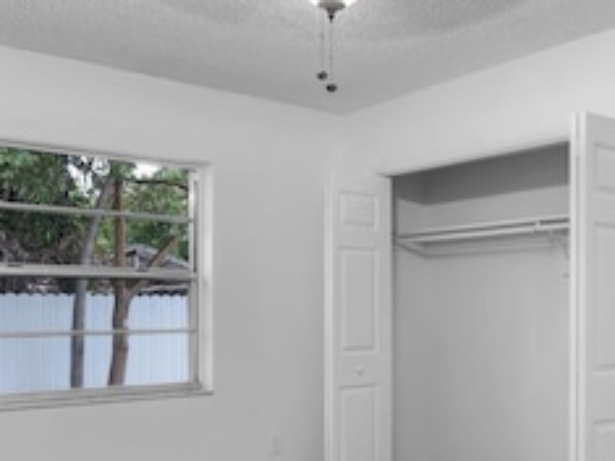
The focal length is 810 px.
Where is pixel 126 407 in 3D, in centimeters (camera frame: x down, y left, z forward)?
(100, 99, 461)

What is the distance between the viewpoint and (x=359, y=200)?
496cm

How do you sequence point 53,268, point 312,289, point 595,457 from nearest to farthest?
point 595,457
point 53,268
point 312,289

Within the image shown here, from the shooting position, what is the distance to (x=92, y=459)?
4.46 m

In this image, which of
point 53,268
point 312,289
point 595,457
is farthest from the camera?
point 312,289

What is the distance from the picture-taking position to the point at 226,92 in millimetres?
5134

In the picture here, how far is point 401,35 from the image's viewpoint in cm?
402

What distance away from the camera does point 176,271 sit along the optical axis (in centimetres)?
496

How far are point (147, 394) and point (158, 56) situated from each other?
1.87m

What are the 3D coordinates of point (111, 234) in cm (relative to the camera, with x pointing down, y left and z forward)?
(4, 109, 478)

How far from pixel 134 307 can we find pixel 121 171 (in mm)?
787

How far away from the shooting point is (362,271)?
495cm

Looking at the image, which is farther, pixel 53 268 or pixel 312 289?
pixel 312 289

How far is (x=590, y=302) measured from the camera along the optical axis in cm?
331

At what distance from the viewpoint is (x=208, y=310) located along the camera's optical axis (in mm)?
4963

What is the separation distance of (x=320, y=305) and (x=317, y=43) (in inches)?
73.4

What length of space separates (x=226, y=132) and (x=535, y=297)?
2185 millimetres

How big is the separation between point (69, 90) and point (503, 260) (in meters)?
2.79

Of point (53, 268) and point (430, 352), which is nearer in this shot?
point (53, 268)

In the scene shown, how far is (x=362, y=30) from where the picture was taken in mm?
3987

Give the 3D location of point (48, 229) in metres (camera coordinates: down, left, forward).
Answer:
(0.01, 1.37, 4.57)

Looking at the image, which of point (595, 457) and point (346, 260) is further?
point (346, 260)

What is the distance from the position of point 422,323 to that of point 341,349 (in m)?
1.14
